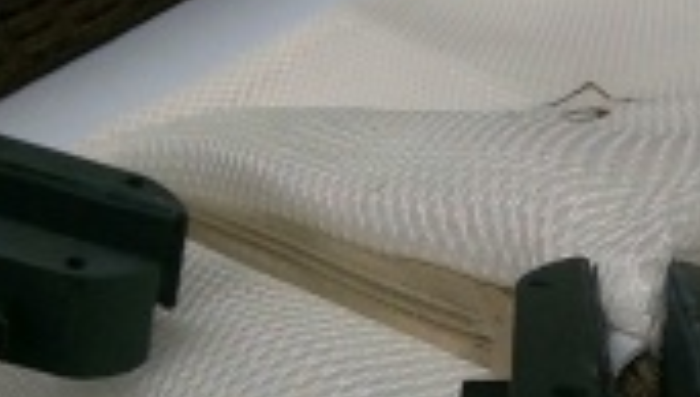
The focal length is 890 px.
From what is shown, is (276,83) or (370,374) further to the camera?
(276,83)

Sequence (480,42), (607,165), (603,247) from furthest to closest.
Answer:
(480,42) → (607,165) → (603,247)

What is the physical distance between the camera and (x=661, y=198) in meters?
0.12

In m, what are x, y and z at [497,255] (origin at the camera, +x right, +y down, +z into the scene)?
(0.024, 0.009, 0.141)

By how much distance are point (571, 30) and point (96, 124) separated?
18.9cm

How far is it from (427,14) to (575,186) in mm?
247

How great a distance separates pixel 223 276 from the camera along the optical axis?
0.649ft

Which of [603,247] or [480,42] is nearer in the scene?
[603,247]

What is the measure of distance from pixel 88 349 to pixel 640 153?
0.10 metres

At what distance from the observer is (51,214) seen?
7.21 inches

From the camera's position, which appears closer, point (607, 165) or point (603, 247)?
point (603, 247)

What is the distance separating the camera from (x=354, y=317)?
17.2 centimetres

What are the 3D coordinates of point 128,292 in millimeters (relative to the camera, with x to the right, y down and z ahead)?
(-37, 17, 164)

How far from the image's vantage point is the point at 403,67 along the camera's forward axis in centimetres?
34.6

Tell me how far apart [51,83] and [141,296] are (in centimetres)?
28.0

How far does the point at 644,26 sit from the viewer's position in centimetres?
32.8

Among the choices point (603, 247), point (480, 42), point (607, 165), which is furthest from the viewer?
point (480, 42)

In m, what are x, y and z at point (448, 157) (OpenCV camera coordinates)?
(0.019, -0.008, 0.173)

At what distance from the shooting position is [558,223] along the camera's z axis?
132 mm

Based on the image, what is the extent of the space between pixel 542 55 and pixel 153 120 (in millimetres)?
151

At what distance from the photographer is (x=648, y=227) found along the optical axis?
0.384 ft

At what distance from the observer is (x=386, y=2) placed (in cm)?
39.3

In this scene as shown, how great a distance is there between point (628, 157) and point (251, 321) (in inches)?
3.11
